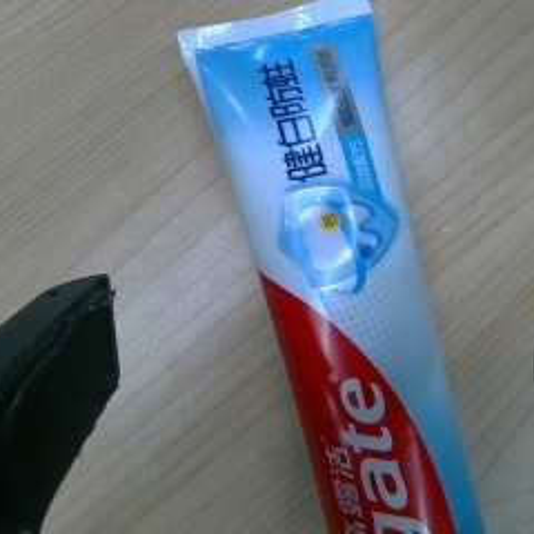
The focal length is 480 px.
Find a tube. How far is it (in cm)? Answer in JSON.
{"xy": [339, 290], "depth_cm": 11.8}
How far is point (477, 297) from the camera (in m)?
0.141
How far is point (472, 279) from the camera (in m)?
0.141
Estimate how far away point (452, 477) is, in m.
0.113
